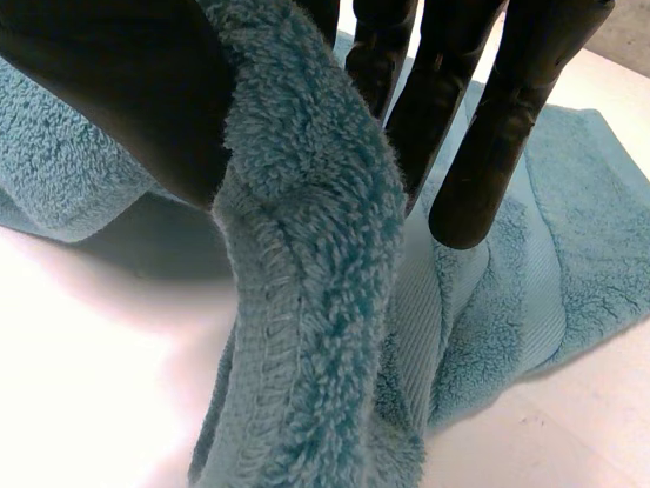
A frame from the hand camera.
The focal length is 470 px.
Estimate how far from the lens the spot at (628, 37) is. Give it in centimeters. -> Close to 55.2 cm.
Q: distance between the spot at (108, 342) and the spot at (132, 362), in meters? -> Around 0.016 m, point to point.
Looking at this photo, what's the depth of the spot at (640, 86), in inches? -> Maybe 21.3 in.
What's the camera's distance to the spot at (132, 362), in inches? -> Close to 8.7 in.
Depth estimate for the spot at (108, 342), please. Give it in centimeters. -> The spot at (108, 342) sits about 22.4 cm away.
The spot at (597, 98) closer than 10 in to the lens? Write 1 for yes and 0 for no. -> 0
